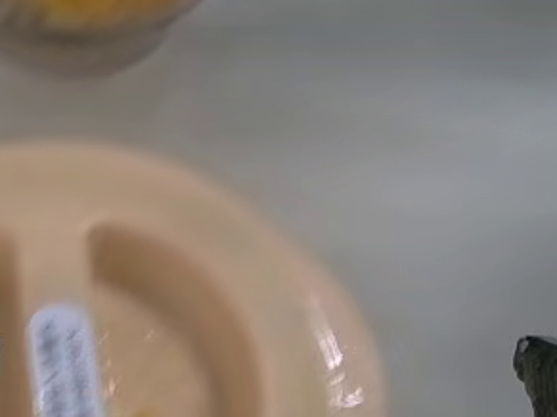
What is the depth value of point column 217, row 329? Its depth is about 17.0cm.
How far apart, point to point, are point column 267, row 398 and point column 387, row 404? Somewhere around 3.8cm.
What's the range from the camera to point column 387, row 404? It's 18.2cm away.
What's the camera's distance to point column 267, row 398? Its depth is about 15.8cm.
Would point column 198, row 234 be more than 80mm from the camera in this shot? Yes.
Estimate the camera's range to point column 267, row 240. Around 17.7cm.
